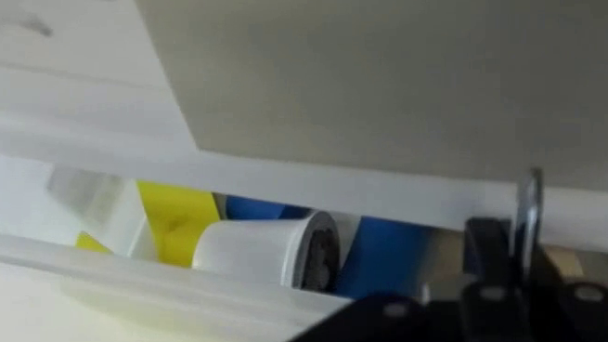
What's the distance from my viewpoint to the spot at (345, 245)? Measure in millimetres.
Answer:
273 mm
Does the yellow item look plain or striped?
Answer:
It looks plain, with no stripes.
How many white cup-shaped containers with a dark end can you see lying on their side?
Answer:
There is one.
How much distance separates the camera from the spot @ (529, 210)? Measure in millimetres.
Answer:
149 mm
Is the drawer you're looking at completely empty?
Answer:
No, there are things in it.
